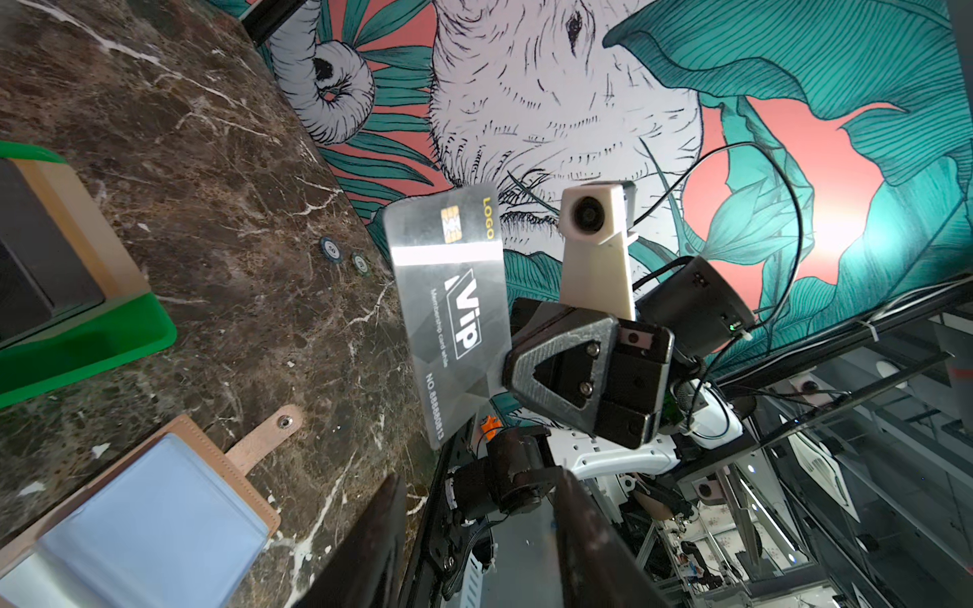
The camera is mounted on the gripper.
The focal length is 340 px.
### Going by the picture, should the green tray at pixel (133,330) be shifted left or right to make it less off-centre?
right

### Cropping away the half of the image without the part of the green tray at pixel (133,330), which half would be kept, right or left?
left

